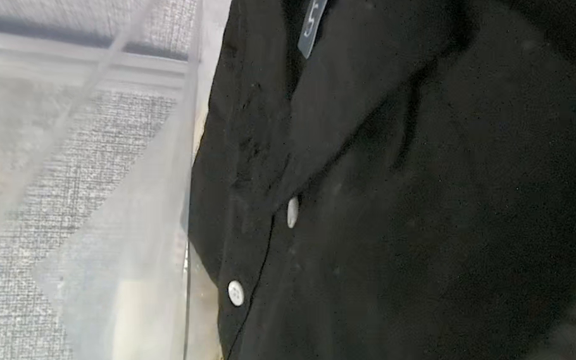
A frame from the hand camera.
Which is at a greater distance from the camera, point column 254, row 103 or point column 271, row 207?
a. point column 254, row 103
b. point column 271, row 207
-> a
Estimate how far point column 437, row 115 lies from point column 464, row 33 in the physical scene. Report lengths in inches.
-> 0.6 in
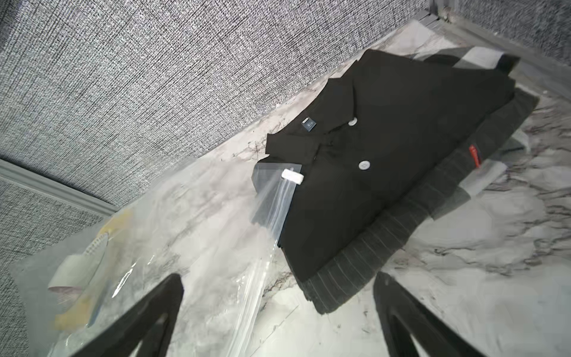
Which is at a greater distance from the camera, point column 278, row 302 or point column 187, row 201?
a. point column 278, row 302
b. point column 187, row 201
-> b
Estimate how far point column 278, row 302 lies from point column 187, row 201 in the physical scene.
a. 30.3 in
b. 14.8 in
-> b
